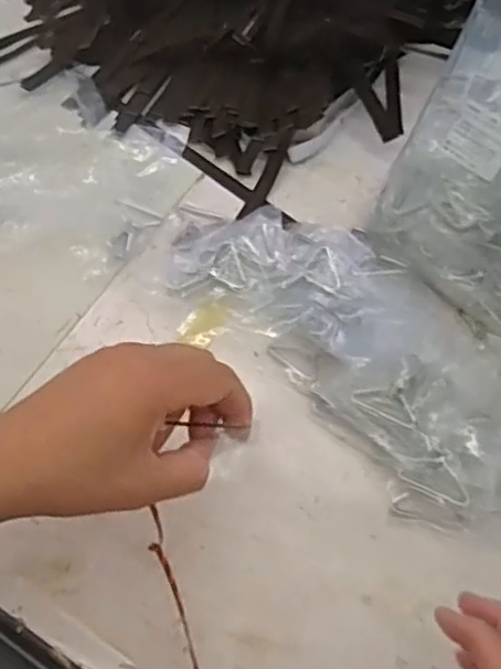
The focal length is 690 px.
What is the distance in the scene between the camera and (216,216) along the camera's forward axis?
62.9 centimetres

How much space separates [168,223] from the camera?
0.617 metres

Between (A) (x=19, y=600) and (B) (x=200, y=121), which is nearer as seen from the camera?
(A) (x=19, y=600)

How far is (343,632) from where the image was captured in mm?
432

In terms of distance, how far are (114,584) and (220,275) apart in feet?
0.829

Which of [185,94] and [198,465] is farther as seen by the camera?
[185,94]

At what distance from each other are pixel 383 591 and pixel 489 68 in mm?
378

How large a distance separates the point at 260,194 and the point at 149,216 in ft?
0.354

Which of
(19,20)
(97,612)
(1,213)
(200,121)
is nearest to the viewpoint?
(97,612)

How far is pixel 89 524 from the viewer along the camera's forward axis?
1.468ft

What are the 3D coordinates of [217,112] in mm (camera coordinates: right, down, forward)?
(-33, -223, 684)

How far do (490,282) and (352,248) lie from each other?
107 millimetres

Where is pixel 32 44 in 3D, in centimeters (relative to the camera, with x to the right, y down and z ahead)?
(-25.1, -33.5, 76.0)

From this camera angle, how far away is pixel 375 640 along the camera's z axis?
1.410ft

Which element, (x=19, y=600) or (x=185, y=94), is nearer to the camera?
(x=19, y=600)

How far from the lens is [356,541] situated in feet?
1.522

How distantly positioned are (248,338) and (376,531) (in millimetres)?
166

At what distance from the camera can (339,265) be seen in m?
0.567

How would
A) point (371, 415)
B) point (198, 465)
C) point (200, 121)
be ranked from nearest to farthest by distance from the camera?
point (198, 465), point (371, 415), point (200, 121)

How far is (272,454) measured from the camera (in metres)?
0.491

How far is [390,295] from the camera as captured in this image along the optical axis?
0.544 meters

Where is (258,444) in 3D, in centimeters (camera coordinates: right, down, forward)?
(0.5, 7.6, 49.3)

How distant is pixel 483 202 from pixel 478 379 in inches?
4.95
